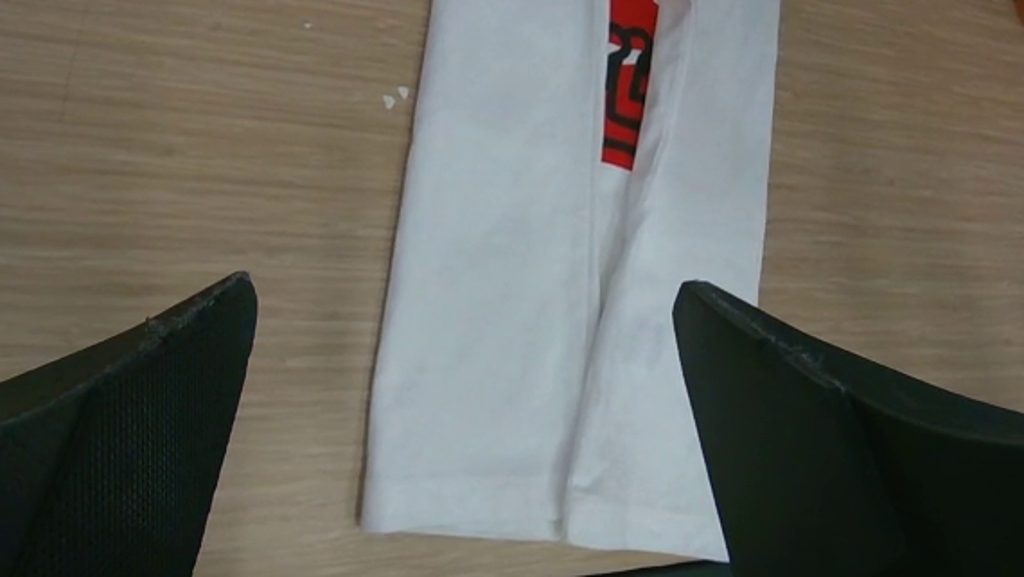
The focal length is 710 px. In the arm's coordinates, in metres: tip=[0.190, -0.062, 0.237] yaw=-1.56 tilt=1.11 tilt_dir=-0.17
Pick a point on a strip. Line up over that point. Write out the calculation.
Strip: pixel (466, 286)
Going straight down, the gripper lands at: (319, 332)
Gap right in the picture ≈ 0.079 m
Gap up in the picture ≈ 0.025 m
Picture right, in the arm's axes = (cos(yaw), sin(yaw)) = (cos(-1.56), sin(-1.56)) = (0.011, -1.000)
Picture up, in the arm's axes = (-sin(yaw), cos(yaw)) = (1.000, 0.011)
Move = gap right × picture right + gap up × picture up = 0.079 × (0.011, -1.000) + 0.025 × (1.000, 0.011) = (0.026, -0.079) m
New position = tip + move = (0.190, -0.062) + (0.026, -0.079) = (0.216, -0.141) m
Length of the move = √(0.026² + (-0.079)²) = 0.083 m
Lined up before moving (within 0.02 m)? 0.083 ≥ 0.02, so no
